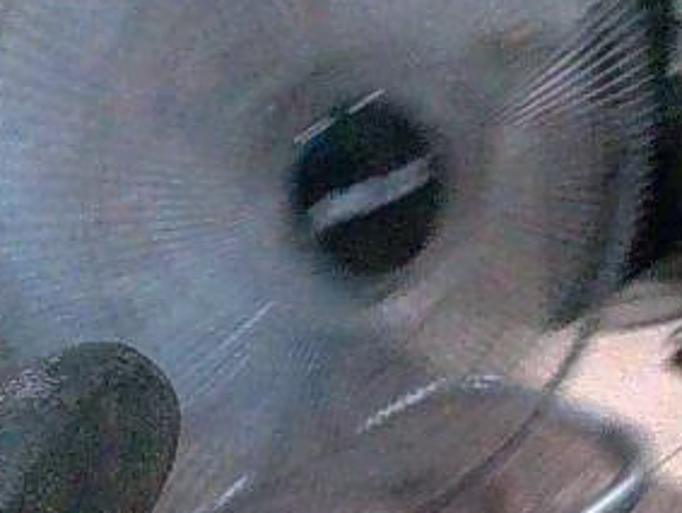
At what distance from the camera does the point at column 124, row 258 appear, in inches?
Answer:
18.0 inches
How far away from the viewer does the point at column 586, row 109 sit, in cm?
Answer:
56.5 centimetres
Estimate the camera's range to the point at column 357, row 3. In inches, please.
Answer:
19.2 inches
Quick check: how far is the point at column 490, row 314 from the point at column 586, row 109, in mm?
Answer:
133 millimetres
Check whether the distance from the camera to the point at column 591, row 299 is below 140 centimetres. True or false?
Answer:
true
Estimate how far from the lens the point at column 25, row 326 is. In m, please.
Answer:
0.445 metres
